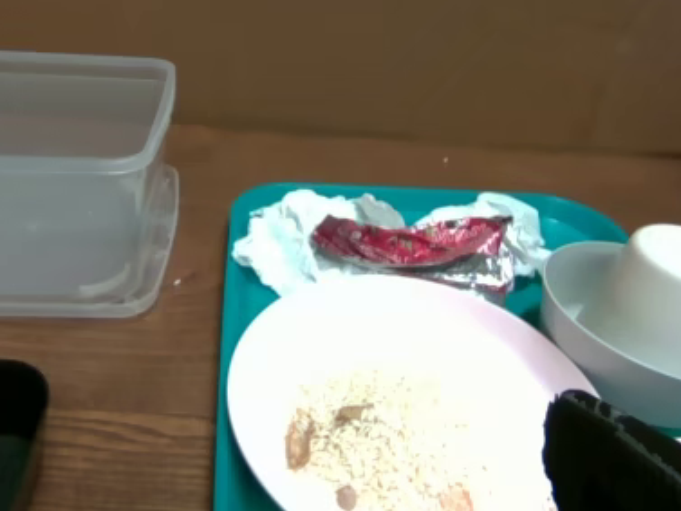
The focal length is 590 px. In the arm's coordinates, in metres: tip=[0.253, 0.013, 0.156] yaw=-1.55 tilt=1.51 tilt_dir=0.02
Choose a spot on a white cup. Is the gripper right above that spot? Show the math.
White cup: at (667, 311)
Going straight down, the gripper lands: below the image
Error right in the image ≈ 0.201 m
Error up in the image ≈ 0.155 m
Image right, in the arm's axes = (cos(yaw), sin(yaw)) = (cos(-1.55), sin(-1.55)) = (0.021, -1.000)
Image up, in the arm's axes = (-sin(yaw), cos(yaw)) = (1.000, 0.021)
Move = error right * image right + error up * image up = 0.201 * (0.021, -1.000) + 0.155 * (1.000, 0.021) = (0.159, -0.198) m
New position = tip + move = (0.253, 0.013) + (0.159, -0.198) = (0.412, -0.185) m
Distance to move = sqrt(0.159^2 + (-0.198)^2) = 0.254 m
Lined up (within 0.02 m)? 0.254 >= 0.02, so no
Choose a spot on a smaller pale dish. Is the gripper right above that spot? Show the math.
Smaller pale dish: at (671, 401)
Going straight down, the gripper lands: below the image
Error right in the image ≈ 0.205 m
Error up in the image ≈ 0.132 m
Image right, in the arm's axes = (cos(yaw), sin(yaw)) = (cos(-1.55), sin(-1.55)) = (0.021, -1.000)
Image up, in the arm's axes = (-sin(yaw), cos(yaw)) = (1.000, 0.021)
Move = error right * image right + error up * image up = 0.205 * (0.021, -1.000) + 0.132 * (1.000, 0.021) = (0.136, -0.202) m
New position = tip + move = (0.253, 0.013) + (0.136, -0.202) = (0.389, -0.189) m
Distance to move = sqrt(0.136^2 + (-0.202)^2) = 0.244 m
Lined up (within 0.02 m)? 0.244 >= 0.02, so no
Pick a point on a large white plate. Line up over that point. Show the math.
Large white plate: at (362, 322)
Going straight down, the gripper lands: below the image
Error right in the image ≈ 0.064 m
Error up in the image ≈ 0.191 m
Image right, in the arm's axes = (cos(yaw), sin(yaw)) = (cos(-1.55), sin(-1.55)) = (0.021, -1.000)
Image up, in the arm's axes = (-sin(yaw), cos(yaw)) = (1.000, 0.021)
Move = error right * image right + error up * image up = 0.064 * (0.021, -1.000) + 0.191 * (1.000, 0.021) = (0.192, -0.060) m
New position = tip + move = (0.253, 0.013) + (0.192, -0.060) = (0.445, -0.047) m
Distance to move = sqrt(0.192^2 + (-0.060)^2) = 0.201 m
Already lined up (within 0.02 m)? 0.201 >= 0.02, so no
